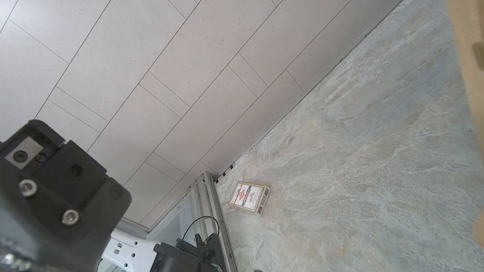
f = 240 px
For this image, determine the depth of the card pack. In centimetres, please. Number only.
52.7
Tell me the width of the card pack in the real world. In centimetres, please. Number only.
5.7
